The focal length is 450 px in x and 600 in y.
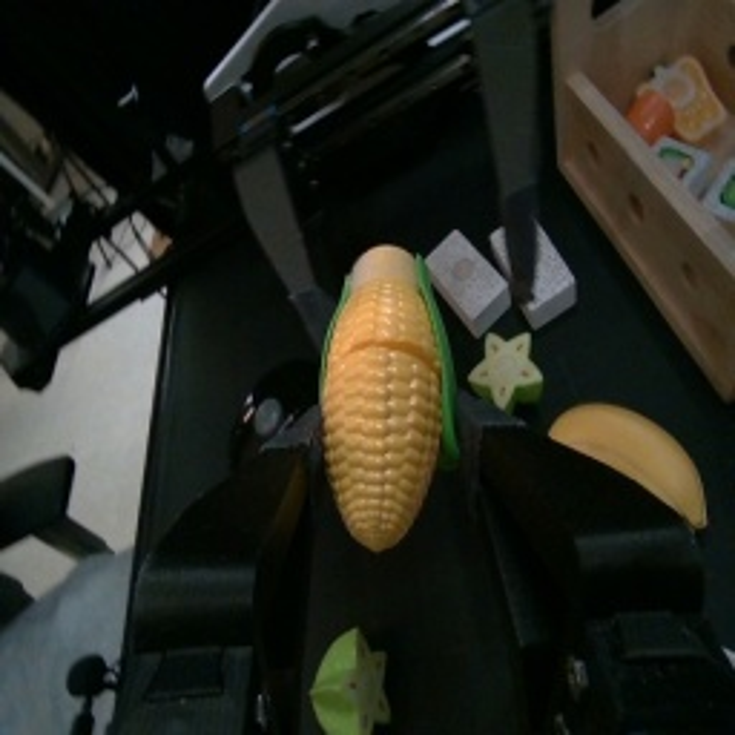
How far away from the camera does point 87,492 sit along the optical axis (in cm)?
171.0

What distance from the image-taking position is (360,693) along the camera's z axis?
274 mm

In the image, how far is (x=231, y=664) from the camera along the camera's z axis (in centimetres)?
7.0

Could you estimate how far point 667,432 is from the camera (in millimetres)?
277

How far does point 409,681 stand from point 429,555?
6.2cm

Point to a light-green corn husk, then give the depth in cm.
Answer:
(446, 406), 13.2 cm

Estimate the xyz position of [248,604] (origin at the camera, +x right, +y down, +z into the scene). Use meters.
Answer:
(-0.019, 0.028, 0.070)

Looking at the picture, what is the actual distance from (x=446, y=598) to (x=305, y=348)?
24.0 cm

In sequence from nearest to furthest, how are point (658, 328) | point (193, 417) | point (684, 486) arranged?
point (684, 486) < point (658, 328) < point (193, 417)

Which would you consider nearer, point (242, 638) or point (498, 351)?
point (242, 638)

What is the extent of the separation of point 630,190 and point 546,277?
79 mm

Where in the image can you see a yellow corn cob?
(383, 389)

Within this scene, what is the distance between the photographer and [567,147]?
1.082 ft

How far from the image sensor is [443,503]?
12.87 inches

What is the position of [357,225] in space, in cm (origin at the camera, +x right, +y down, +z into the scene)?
(-1.4, -11.7, 50.2)

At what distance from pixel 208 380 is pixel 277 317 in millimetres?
100

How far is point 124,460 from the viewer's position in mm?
1681

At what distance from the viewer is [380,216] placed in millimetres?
490

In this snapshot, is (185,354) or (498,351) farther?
(185,354)
